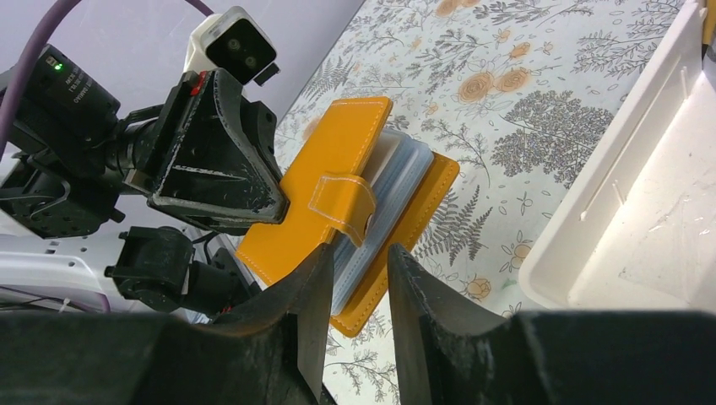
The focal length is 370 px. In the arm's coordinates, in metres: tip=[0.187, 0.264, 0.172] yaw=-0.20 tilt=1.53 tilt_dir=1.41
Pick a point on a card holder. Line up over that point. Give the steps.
Card holder: at (327, 190)
Going straight down, the gripper lands at: (514, 342)
Gap right in the image ≈ -0.011 m
Gap up in the image ≈ 0.033 m
Image right, in the arm's axes = (cos(yaw), sin(yaw)) = (cos(-0.20), sin(-0.20)) = (0.980, -0.199)
Image up, in the arm's axes = (-sin(yaw), cos(yaw)) = (0.199, 0.980)
Move = gap right · image right + gap up · image up = -0.011 · (0.980, -0.199) + 0.033 · (0.199, 0.980) = (-0.004, 0.035) m
Target = tip + move = (0.187, 0.264) + (-0.004, 0.035) = (0.183, 0.299) m
Distance to move = √((-0.004)² + 0.035²) = 0.035 m
Lined up before the move (within 0.02 m)? 0.035 ≥ 0.02, so no
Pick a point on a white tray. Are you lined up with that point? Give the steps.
White tray: at (622, 255)
Going straight down, the gripper lands at: (514, 342)
Gap right in the image ≈ 0.082 m
Gap up in the image ≈ 0.038 m
Image right, in the arm's axes = (cos(yaw), sin(yaw)) = (cos(-0.20), sin(-0.20)) = (0.980, -0.199)
Image up, in the arm's axes = (-sin(yaw), cos(yaw)) = (0.199, 0.980)
Move = gap right · image right + gap up · image up = 0.082 · (0.980, -0.199) + 0.038 · (0.199, 0.980) = (0.088, 0.021) m
Target = tip + move = (0.187, 0.264) + (0.088, 0.021) = (0.275, 0.285) m
Distance to move = √(0.088² + 0.021²) = 0.090 m
Lined up (within 0.02 m)? 0.090 ≥ 0.02, so no
